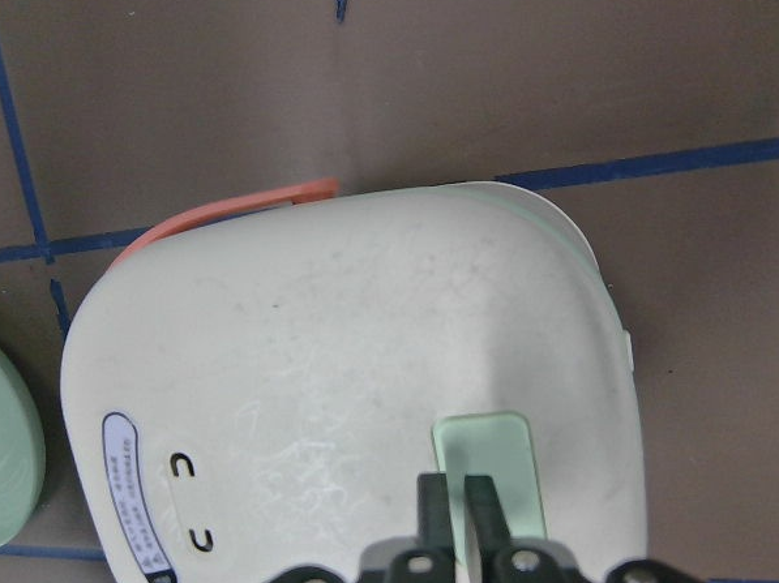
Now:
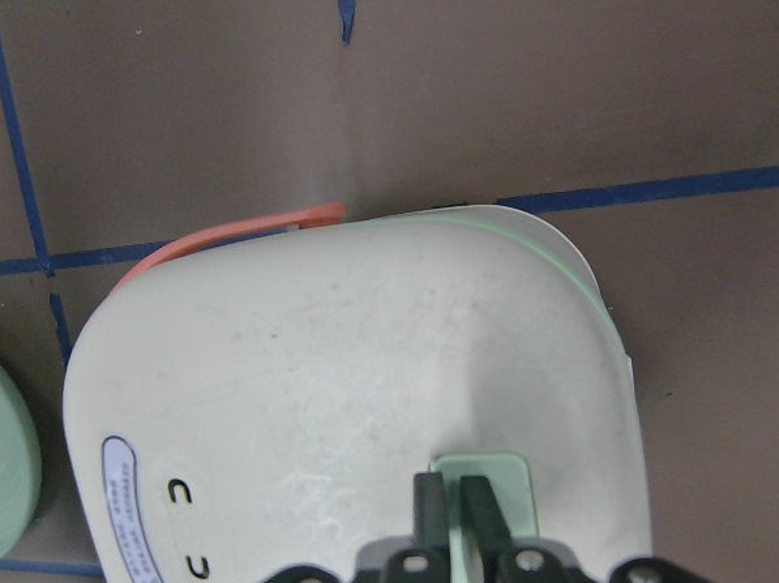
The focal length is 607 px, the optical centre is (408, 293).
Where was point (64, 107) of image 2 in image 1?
[60, 92]
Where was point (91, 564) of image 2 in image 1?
[95, 547]
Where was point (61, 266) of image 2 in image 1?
[61, 252]
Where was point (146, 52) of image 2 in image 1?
[141, 35]
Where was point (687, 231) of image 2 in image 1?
[686, 206]
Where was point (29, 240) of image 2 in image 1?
[28, 227]
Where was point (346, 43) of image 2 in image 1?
[340, 21]
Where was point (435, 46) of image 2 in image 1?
[430, 22]
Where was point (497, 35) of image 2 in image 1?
[493, 10]
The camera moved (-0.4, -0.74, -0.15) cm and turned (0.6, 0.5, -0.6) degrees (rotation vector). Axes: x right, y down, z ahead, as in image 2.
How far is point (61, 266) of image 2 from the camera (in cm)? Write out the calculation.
Match in image 1: (61, 252)
Lens distortion: small
Corrected for the turn = (61, 252) rotated by (-0.6, -0.5, 0.6) degrees = (55, 255)
Shift in y = 255 − 266 = -11 px
Pixels from centre = 255 − 293 = -38 px
Depth = (focal length × move down − pixels from centre × move ahead) ÷ shift = (607 × (-0.74) − (-38) × (-0.15)) ÷ (-11) = (-449.18 − 5.7) ÷ (-11) = -454.88 ÷ (-11) = 41.4 cm
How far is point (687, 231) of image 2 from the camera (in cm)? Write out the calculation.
Match in image 1: (686, 206)
Lens distortion: small
Corrected for the turn = (686, 206) rotated by (-0.6, -0.5, 0.6) degrees = (680, 216)
Shift in y = 216 − 231 = -15 px
Pixels from centre = 216 − 293 = -77 px
Depth = (focal length × move down − pixels from centre × move ahead) ÷ shift = (607 × (-0.74) − (-77) × (-0.15)) ÷ (-15) = (-449.18 − 11.55) ÷ (-15) = -460.73 ÷ (-15) = 30.7 cm
